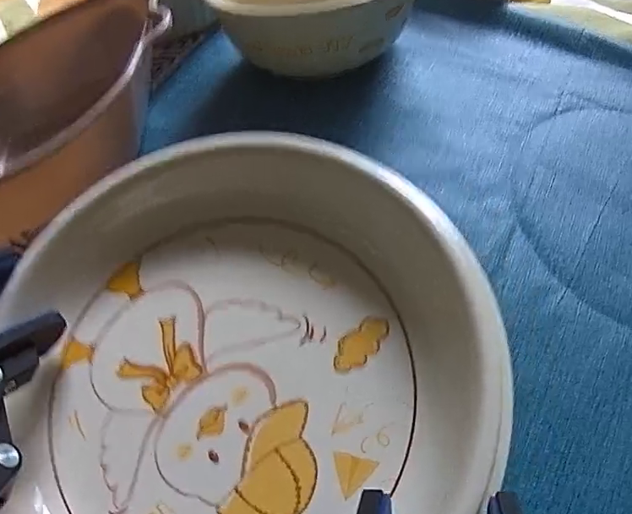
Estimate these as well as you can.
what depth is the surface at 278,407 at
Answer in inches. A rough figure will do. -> 6 in
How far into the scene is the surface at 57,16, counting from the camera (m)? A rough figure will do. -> 0.26 m
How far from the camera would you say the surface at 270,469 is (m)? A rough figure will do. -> 0.14 m
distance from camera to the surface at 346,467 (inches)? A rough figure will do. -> 5 in
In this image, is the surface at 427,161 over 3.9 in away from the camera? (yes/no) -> yes
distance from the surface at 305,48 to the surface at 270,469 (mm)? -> 182 mm
